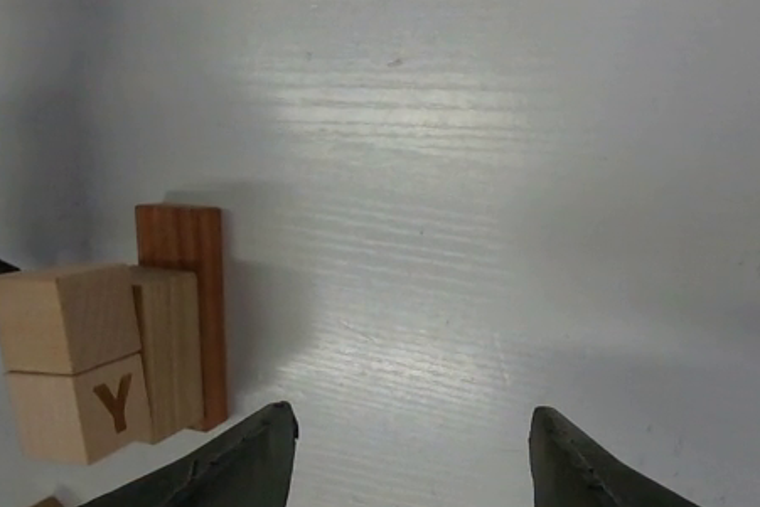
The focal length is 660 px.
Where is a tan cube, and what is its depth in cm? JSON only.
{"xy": [80, 418], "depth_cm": 20.4}
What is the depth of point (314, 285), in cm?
25.0
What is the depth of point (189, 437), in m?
0.288
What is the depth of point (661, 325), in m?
0.213
